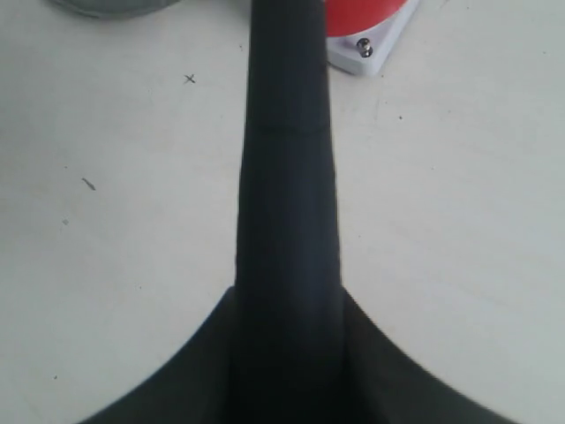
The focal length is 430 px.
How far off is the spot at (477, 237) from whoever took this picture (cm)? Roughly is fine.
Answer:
about 25 centimetres
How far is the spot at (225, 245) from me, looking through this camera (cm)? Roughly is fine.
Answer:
about 28 centimetres
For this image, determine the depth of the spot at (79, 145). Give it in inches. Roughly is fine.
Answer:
about 13 inches
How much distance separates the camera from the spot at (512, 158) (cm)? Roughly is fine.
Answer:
about 25 centimetres
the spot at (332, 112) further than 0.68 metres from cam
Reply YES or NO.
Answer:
NO
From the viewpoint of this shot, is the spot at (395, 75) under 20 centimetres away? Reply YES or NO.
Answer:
NO
